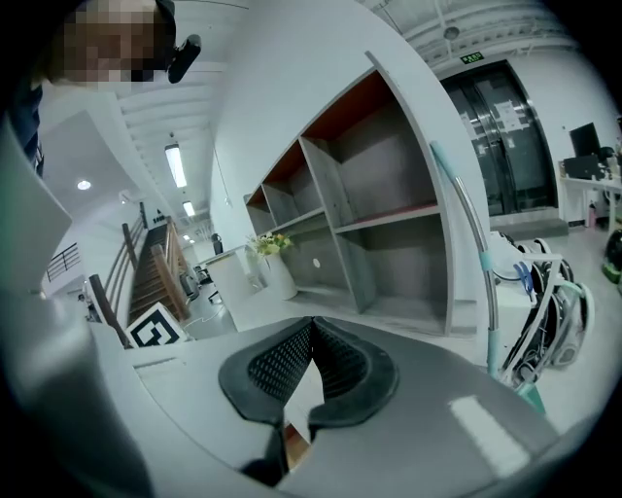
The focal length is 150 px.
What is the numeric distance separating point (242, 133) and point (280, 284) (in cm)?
107.7

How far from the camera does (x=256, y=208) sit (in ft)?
2.81

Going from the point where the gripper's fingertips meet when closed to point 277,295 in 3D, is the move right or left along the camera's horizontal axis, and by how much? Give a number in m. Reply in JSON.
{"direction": "left", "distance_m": 0.193}

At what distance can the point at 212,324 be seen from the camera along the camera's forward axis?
1649mm

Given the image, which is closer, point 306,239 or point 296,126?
point 296,126

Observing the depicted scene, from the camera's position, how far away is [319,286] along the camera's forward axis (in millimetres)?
718

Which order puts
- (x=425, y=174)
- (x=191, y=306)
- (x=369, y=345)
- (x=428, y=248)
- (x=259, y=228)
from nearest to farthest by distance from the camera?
(x=369, y=345)
(x=425, y=174)
(x=428, y=248)
(x=259, y=228)
(x=191, y=306)

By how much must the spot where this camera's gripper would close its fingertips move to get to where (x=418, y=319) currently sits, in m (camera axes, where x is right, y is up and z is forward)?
(0.277, -0.137, 0.202)

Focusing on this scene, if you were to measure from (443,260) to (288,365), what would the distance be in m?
0.42

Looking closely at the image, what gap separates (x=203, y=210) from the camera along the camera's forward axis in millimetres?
3666

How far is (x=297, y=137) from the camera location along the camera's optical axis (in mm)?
344

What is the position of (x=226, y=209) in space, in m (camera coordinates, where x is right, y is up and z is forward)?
(-1.210, 0.507, 1.851)

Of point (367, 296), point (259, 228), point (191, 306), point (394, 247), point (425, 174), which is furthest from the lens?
point (191, 306)

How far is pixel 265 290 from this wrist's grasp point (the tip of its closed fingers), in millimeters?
894

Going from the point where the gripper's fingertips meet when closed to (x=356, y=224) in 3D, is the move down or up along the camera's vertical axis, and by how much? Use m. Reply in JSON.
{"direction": "up", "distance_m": 0.102}

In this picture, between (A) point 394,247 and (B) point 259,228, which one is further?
(B) point 259,228

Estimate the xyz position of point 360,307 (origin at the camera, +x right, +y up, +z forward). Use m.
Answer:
(0.144, -0.192, 0.424)

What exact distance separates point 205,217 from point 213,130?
10.212 ft

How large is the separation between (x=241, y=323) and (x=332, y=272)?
18.77 inches

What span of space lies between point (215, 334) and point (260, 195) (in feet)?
5.72

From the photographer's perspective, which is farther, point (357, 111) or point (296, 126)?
point (296, 126)

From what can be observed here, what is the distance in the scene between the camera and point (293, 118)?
48.6 centimetres

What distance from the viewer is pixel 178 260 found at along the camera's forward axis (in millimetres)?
3002

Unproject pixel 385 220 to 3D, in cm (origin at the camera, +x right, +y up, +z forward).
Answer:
(14.1, 5.0, 26.9)

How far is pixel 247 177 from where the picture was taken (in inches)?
39.73

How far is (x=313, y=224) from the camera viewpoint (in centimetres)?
61.0

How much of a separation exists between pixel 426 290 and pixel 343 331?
0.42m
